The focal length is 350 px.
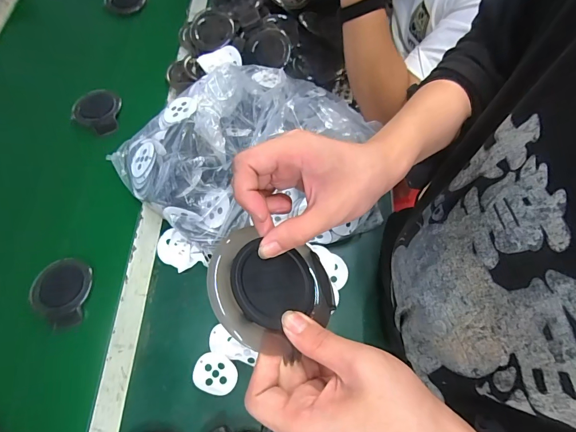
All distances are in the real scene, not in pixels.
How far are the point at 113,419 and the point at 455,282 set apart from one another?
0.476m

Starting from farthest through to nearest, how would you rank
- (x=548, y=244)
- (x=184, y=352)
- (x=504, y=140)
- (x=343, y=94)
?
(x=343, y=94), (x=184, y=352), (x=504, y=140), (x=548, y=244)

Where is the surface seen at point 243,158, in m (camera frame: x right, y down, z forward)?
(-0.028, -0.035, 0.217)

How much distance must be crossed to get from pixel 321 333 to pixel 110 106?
64.1cm

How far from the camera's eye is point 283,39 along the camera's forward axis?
2.356 ft

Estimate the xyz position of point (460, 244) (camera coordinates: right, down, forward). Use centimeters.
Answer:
(13.4, 2.2, 27.1)

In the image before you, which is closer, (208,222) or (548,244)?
(548,244)

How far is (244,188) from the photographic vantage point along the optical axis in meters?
0.219

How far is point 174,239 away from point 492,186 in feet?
1.525

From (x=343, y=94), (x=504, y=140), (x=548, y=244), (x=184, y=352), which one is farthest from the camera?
(x=343, y=94)

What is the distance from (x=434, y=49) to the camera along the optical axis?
1.839 ft

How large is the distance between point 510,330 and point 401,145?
0.485ft

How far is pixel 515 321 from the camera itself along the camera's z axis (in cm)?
23.3

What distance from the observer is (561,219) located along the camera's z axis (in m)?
0.201

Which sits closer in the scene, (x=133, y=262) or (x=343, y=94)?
(x=133, y=262)

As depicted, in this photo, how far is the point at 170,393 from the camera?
49.7cm

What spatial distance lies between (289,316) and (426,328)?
153 mm

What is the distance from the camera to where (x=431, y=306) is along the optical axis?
11.61 inches

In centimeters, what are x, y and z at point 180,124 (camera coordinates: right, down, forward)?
(-17.8, -15.0, 57.6)

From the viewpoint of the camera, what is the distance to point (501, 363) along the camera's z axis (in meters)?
0.247

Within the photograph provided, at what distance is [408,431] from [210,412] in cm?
38.0

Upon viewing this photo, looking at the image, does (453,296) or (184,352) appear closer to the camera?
(453,296)

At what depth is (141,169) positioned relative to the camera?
0.571m
